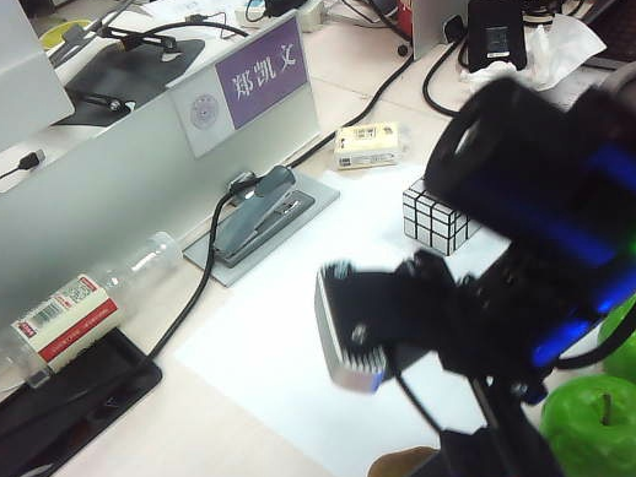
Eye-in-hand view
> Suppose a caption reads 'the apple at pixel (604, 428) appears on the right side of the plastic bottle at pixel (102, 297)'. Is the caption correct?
yes
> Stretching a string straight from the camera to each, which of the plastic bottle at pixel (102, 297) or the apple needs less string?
the apple
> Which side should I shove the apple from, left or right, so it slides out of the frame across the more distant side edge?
right
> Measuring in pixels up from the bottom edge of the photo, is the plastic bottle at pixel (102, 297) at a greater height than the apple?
yes
